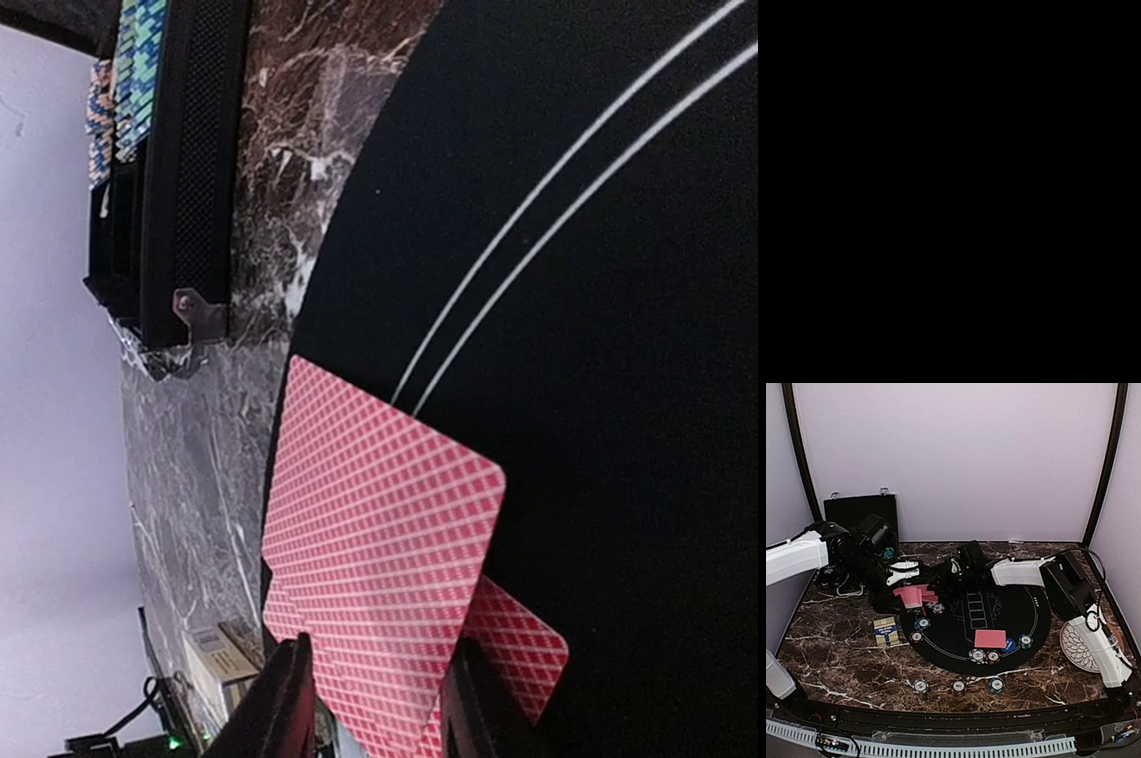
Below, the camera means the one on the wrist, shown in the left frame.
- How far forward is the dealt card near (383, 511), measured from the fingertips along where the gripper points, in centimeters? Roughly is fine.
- It's 2 cm.
